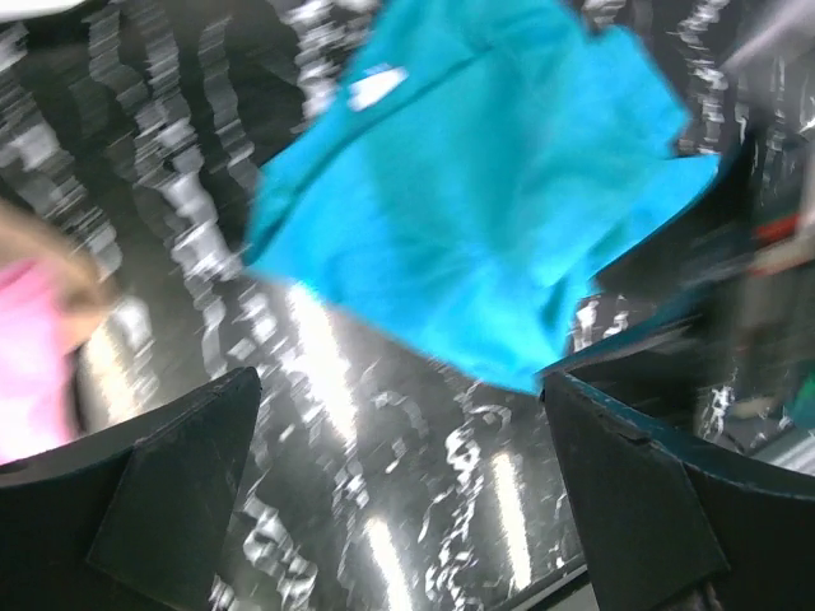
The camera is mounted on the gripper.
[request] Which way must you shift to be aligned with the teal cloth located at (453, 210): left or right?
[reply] Confirmed: right.
